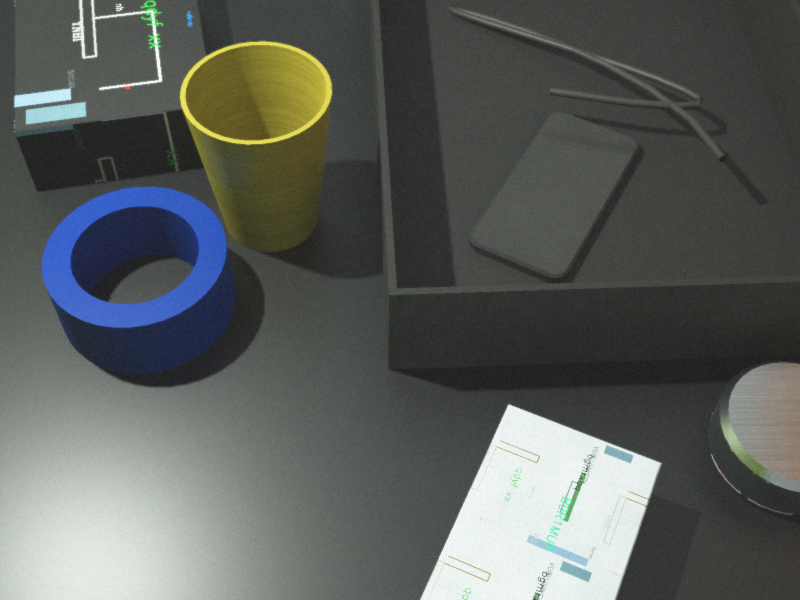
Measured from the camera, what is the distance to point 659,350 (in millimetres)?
634

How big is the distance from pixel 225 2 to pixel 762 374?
514 mm

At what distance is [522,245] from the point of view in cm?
68.2

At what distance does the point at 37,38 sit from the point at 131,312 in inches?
9.81

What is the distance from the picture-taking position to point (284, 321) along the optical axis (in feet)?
2.15

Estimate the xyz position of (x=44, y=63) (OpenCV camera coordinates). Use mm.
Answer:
(-242, -161, 712)

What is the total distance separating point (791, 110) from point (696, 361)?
0.22m

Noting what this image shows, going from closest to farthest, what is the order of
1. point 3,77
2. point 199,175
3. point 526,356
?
point 526,356 → point 199,175 → point 3,77

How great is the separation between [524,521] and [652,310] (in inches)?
5.87

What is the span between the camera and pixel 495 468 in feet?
1.82

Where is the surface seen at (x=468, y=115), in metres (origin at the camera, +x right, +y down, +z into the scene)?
(0.050, -0.135, 0.766)

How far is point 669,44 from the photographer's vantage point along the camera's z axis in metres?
0.82

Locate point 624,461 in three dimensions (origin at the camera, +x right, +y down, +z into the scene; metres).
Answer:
(0.120, 0.086, 0.559)

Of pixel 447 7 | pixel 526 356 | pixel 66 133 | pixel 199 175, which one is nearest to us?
pixel 526 356

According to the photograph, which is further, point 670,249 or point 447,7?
point 447,7

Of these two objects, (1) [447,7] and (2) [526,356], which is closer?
(2) [526,356]

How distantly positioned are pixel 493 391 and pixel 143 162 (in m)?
0.29

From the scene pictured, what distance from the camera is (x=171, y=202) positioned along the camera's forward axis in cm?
65.0

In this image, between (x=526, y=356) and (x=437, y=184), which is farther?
(x=437, y=184)

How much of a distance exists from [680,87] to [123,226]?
0.40m

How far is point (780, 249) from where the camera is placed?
27.31 inches

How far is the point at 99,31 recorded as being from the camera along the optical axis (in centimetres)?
73.3

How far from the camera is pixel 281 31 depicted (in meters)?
0.82
